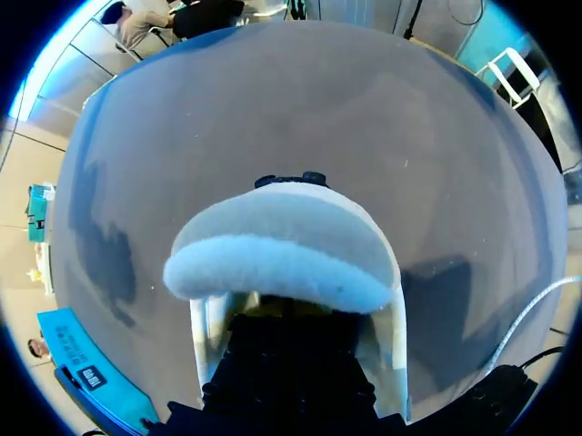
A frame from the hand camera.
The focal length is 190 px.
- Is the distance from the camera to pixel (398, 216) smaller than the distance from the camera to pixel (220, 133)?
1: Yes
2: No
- 1: Yes
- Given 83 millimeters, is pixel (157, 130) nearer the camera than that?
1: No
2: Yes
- 1: No
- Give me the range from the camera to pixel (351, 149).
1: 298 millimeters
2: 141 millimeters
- 2: 141 millimeters
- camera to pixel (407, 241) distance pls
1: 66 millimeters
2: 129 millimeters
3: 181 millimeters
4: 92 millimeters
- 2: 129 millimeters
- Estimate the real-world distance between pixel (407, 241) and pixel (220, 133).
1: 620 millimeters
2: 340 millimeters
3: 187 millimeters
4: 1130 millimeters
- 3: 187 millimeters
